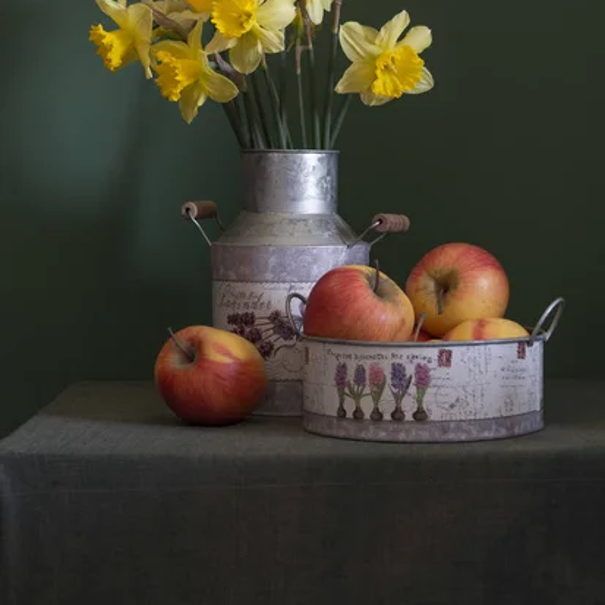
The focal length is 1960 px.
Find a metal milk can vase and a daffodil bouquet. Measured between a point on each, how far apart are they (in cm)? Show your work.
Metal milk can vase: pixel (277, 257), depth ~ 141.8 cm
Daffodil bouquet: pixel (268, 35), depth ~ 141.6 cm
Gap in the image plane ~ 16.0 cm
Depth gap = 141.8 - 141.6 = 0.2 cm
Straight-line distance = sqrt(gap in the image plane**2 + depth gap**2) = sqrt(16.0**2 + 0.2**2) = 16.0 cm
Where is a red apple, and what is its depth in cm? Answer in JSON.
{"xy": [210, 375], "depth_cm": 134.0}
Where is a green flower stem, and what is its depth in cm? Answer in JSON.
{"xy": [333, 68], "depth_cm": 149.4}
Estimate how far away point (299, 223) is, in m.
1.435
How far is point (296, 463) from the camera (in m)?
1.254
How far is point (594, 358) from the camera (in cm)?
165.5
